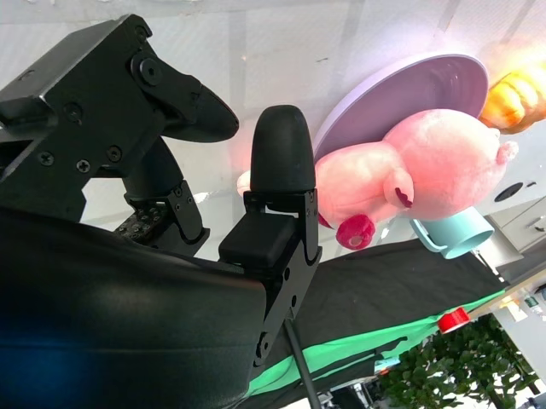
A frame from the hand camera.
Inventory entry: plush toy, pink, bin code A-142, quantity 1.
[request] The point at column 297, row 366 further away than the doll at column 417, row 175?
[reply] Yes
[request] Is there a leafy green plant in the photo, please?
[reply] Yes, there is a leafy green plant in the photo.
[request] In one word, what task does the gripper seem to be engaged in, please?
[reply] Grasping
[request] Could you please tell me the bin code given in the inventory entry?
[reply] Bin code A-142
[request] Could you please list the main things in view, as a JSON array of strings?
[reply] ["black robotic gripper", "pink plush toy", "light purple dish", "light blue mug", "shiny orange-yellow object", "red object", "green fabric", "black fabric", "leafy green plant"]
